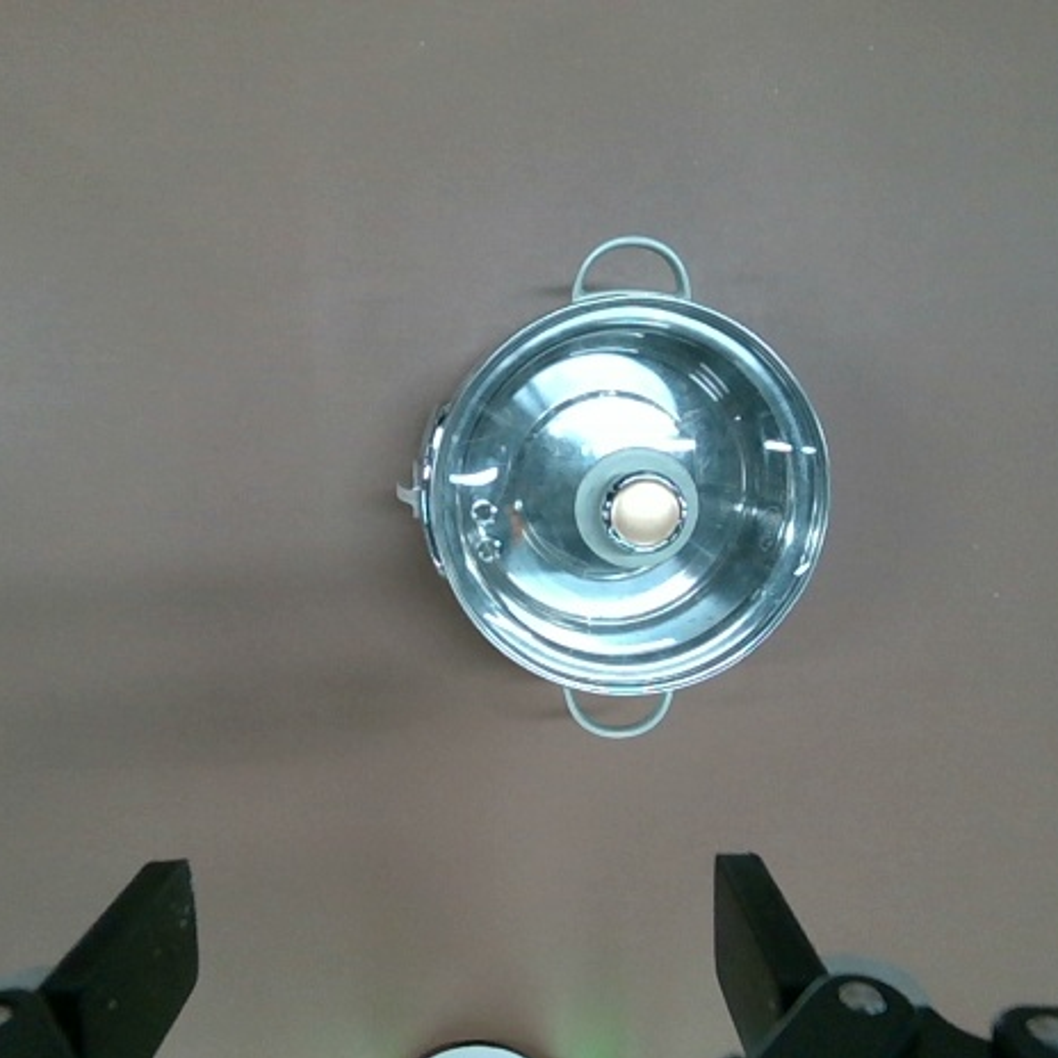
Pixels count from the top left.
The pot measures 23.9cm across.
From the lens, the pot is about 48.0cm away.
